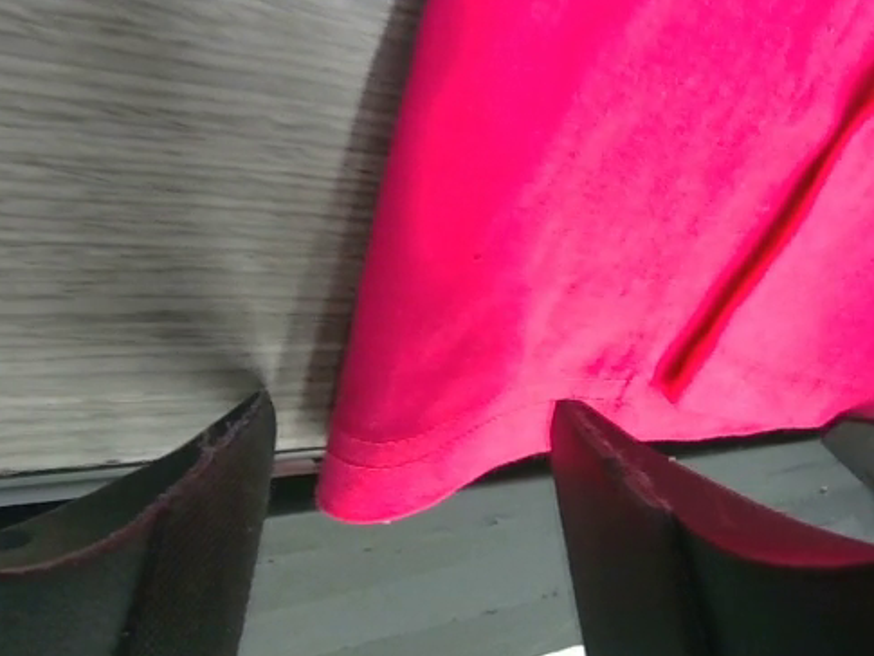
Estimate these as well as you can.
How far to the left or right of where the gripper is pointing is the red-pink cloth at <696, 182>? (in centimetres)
6.4 cm right.
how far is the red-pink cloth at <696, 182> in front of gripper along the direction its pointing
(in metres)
0.046 m.
